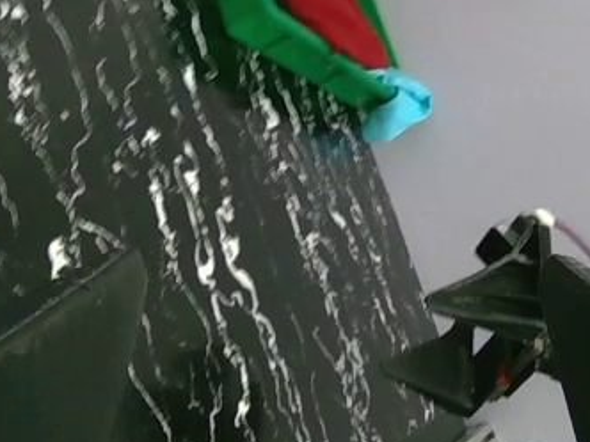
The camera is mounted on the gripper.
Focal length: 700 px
(1) As seen in the photo, which lies farther from the camera: the surface at 518,183 or the surface at 429,405?
Solution: The surface at 518,183.
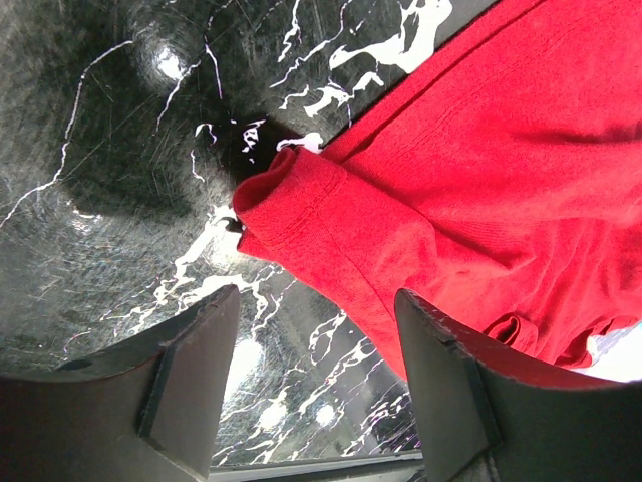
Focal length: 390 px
(2) As seen in the photo, which lies farther from the camera: the surface at 14,313 or the surface at 45,403?
Solution: The surface at 14,313.
